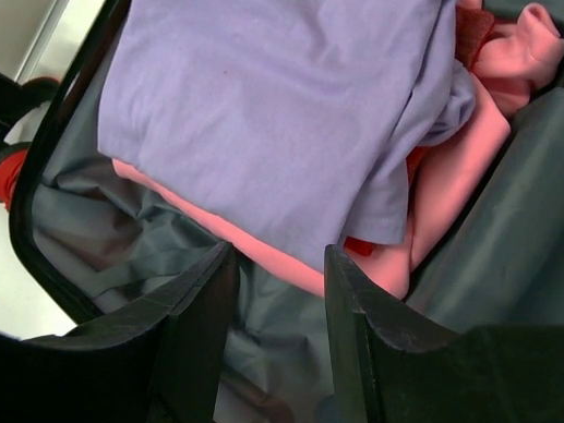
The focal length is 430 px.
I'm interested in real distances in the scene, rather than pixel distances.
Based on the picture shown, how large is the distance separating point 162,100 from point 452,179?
23.7 cm

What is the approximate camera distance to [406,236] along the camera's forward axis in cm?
30.4

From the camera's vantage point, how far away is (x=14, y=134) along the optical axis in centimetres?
64.5

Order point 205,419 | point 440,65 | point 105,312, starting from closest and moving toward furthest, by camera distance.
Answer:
point 205,419, point 440,65, point 105,312

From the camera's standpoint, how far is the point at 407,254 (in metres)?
0.305

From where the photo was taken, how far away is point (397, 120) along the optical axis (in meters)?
0.256

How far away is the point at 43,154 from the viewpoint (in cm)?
44.4

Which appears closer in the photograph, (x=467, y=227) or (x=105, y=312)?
(x=467, y=227)

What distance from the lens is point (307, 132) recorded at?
28.9 cm

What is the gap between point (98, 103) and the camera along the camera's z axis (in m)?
0.448

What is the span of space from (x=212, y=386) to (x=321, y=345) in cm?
28.3

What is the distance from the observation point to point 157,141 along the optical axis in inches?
14.13

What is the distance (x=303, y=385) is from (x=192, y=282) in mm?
302

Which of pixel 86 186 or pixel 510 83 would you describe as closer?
pixel 510 83

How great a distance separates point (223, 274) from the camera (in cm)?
12.5

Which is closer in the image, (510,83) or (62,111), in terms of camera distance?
(510,83)

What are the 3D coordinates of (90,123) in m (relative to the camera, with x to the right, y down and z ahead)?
(-0.201, -0.092, 0.450)

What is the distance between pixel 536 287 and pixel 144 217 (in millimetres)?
379

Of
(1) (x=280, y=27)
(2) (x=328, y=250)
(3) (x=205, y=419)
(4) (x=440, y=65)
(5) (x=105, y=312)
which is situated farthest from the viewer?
(5) (x=105, y=312)

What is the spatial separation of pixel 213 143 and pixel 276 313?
0.165 metres

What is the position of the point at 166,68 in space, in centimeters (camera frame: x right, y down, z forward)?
(-9.7, -12.1, 35.8)

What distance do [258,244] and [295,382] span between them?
4.94 inches

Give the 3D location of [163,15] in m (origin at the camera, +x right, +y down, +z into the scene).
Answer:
(-0.100, -0.165, 0.357)
